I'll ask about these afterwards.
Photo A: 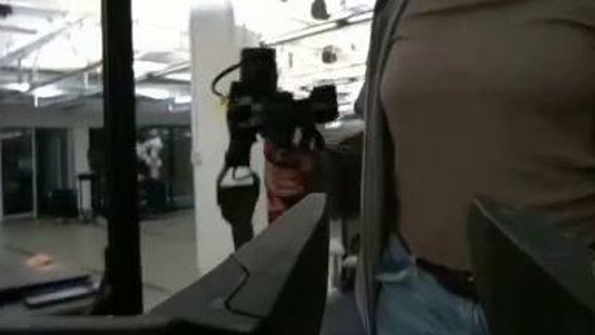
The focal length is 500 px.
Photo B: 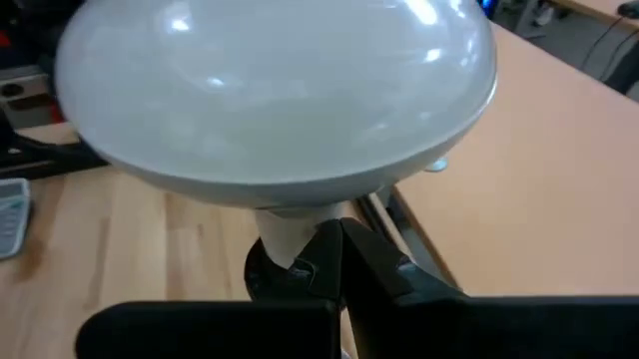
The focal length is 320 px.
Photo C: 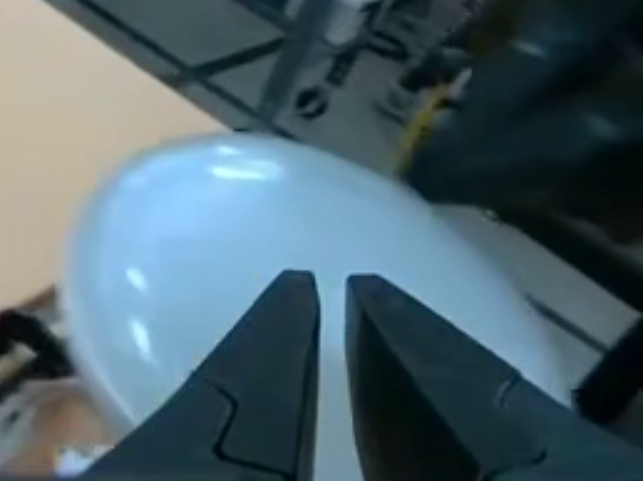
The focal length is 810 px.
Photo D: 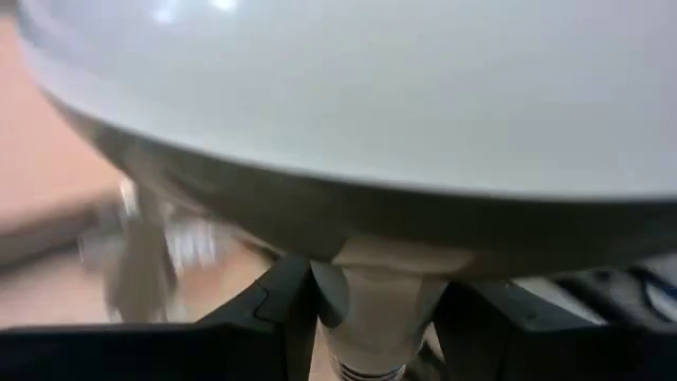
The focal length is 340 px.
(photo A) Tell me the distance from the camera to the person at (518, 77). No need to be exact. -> ~0.6 m
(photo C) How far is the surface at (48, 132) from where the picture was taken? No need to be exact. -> ~0.9 m
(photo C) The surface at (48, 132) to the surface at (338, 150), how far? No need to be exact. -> ~1.8 m
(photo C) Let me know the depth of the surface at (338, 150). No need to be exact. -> ~2.6 m
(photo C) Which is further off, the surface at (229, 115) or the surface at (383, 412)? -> the surface at (229, 115)
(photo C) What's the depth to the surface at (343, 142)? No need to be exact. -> ~2.7 m
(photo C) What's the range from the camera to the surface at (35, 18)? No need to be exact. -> ~1.0 m
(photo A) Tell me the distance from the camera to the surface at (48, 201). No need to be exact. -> ~4.5 m
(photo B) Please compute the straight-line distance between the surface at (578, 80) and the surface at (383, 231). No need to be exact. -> ~0.8 m
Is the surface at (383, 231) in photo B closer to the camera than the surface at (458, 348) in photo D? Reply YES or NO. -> NO
